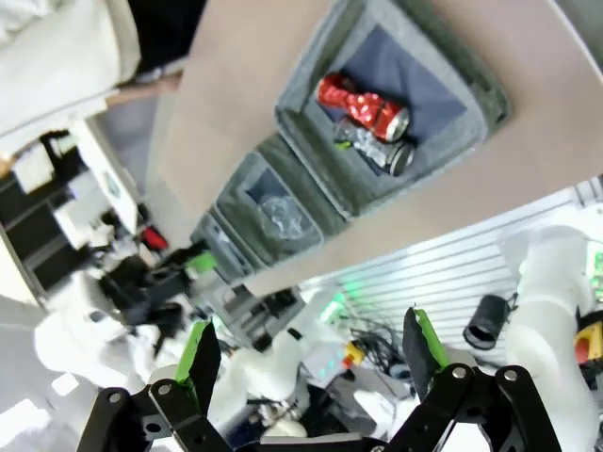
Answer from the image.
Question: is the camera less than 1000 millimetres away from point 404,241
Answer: Yes.

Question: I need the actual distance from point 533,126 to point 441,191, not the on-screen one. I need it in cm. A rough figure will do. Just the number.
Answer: 17

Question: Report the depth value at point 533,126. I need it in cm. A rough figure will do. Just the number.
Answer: 32

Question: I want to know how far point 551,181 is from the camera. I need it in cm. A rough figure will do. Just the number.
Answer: 34

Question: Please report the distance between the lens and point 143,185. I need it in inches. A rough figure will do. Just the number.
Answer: 178

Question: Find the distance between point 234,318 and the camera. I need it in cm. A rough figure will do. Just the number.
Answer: 251

